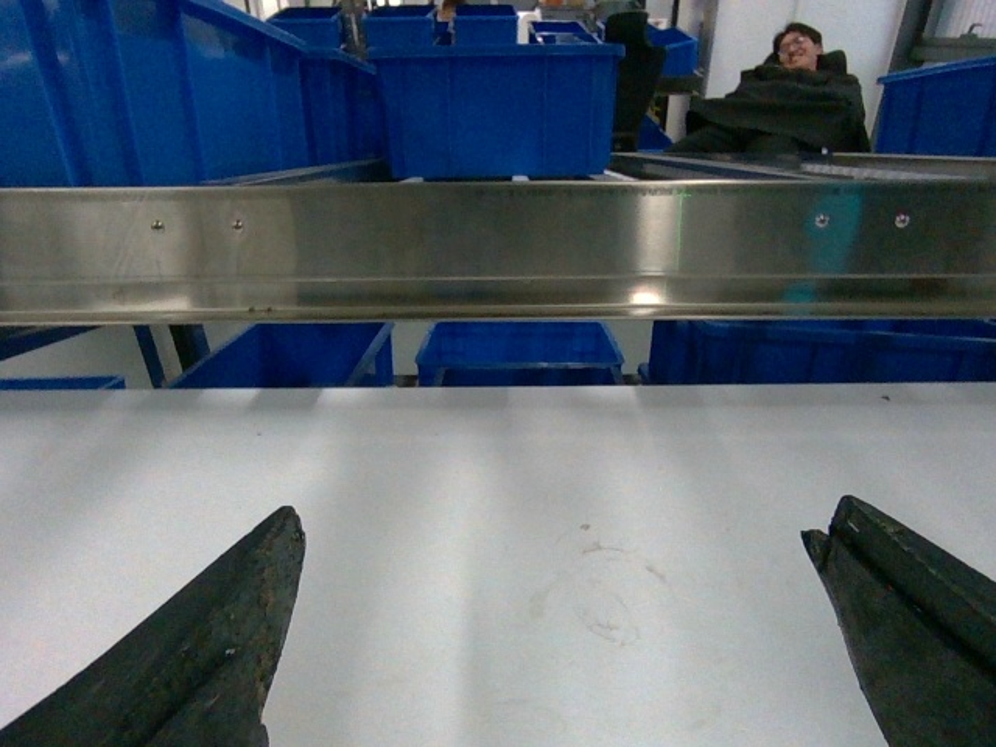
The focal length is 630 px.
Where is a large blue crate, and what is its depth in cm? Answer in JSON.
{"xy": [464, 136], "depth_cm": 89.1}
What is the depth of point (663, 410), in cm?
51.6
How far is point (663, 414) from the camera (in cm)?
51.1
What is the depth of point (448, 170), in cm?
91.0
